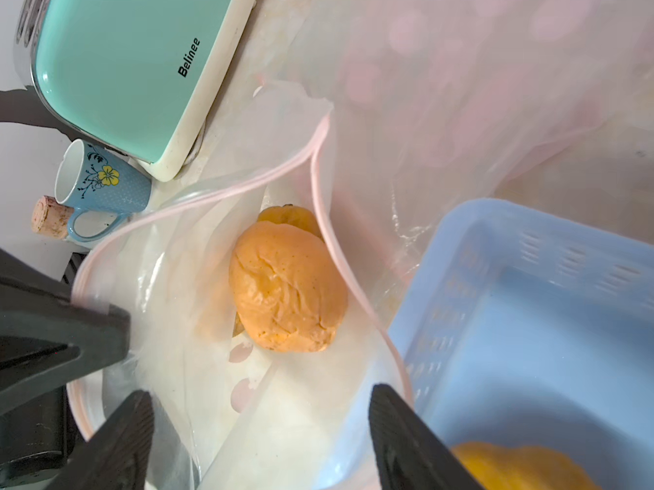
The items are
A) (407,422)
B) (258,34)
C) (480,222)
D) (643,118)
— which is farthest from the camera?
(258,34)

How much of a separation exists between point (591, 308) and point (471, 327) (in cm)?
5.4

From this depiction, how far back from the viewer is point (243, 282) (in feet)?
0.53

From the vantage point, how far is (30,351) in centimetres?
10.5

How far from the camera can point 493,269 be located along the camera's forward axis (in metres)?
0.21

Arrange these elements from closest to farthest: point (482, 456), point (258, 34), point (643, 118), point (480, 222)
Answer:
1. point (480, 222)
2. point (482, 456)
3. point (643, 118)
4. point (258, 34)

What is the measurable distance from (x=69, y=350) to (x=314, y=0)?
0.37 m

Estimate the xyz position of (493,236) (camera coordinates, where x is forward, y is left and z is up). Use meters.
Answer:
(0.172, -0.074, 0.004)

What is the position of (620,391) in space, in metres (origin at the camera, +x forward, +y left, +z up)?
(0.192, -0.134, -0.063)

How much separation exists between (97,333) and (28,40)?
0.34m

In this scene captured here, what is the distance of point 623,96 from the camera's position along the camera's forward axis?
0.688ft

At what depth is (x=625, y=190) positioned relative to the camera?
0.20 meters

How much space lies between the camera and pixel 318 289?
170mm

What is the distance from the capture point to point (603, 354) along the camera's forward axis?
0.20 metres

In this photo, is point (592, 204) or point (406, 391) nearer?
point (406, 391)

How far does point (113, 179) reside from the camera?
0.37 meters

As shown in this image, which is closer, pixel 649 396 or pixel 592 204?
pixel 649 396

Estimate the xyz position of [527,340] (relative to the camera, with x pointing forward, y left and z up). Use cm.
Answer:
(21.0, -10.5, -4.7)

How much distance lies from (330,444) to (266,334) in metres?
0.12

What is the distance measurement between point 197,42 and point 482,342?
37.6 centimetres

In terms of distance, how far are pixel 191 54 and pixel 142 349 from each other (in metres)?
0.33

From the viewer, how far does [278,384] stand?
279 mm

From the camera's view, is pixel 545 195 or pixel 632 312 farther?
pixel 545 195
